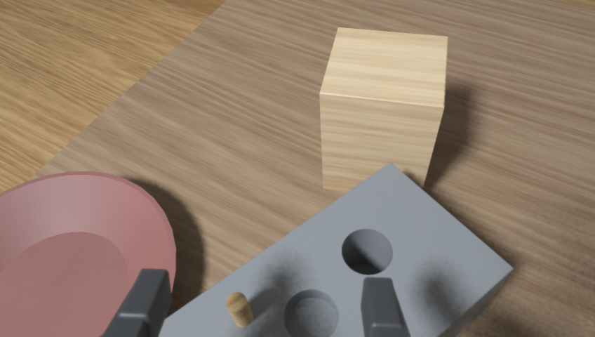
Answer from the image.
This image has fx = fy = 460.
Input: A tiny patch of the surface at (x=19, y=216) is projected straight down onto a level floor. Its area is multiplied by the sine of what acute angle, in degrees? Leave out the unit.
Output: 54
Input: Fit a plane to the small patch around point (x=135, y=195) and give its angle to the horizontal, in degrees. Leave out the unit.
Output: 36
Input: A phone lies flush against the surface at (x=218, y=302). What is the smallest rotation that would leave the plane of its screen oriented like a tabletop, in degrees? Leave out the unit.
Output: 0
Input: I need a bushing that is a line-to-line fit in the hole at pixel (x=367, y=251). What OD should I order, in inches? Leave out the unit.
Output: 1.0
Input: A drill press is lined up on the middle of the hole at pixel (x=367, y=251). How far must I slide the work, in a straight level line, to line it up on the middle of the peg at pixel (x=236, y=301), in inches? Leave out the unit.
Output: 2.6
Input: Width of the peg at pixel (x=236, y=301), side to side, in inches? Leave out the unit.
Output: 0.3
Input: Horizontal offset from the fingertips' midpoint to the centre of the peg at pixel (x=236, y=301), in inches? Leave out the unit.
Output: 0.9
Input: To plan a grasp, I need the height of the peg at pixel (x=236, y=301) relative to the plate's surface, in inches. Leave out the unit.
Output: 0.7
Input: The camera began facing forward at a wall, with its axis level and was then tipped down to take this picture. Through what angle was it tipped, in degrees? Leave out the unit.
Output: 53
